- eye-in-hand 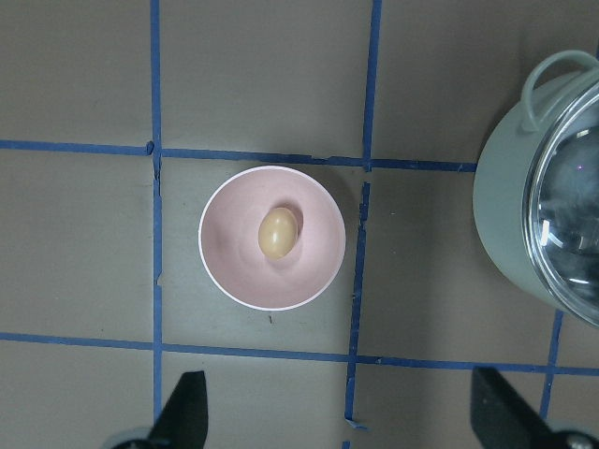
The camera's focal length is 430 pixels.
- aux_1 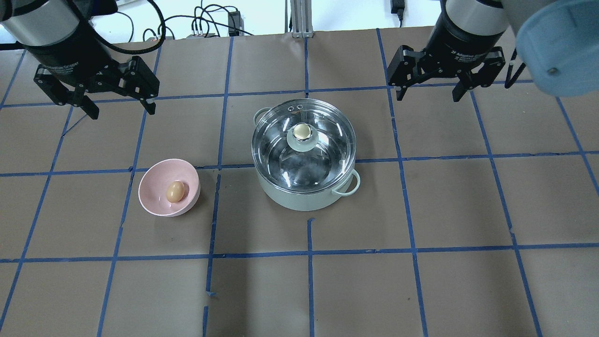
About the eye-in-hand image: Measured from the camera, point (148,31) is 474 mm away.
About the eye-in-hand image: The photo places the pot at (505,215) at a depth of 397 mm.
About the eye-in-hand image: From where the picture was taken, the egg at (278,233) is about 468 mm away.
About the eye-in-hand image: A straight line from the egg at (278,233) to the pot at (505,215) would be 225 mm long.
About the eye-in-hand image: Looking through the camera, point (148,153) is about 494 mm away.
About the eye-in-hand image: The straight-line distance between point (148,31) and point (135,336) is 358 mm.
